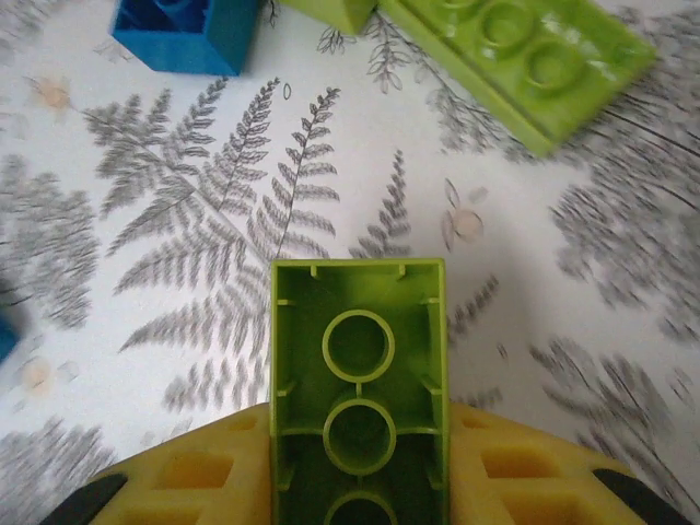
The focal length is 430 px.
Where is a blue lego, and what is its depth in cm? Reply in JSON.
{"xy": [195, 37], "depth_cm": 11.2}
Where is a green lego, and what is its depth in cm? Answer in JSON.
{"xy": [361, 431], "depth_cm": 8.3}
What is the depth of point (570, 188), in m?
0.108
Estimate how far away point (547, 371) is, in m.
0.104
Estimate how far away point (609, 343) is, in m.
0.101
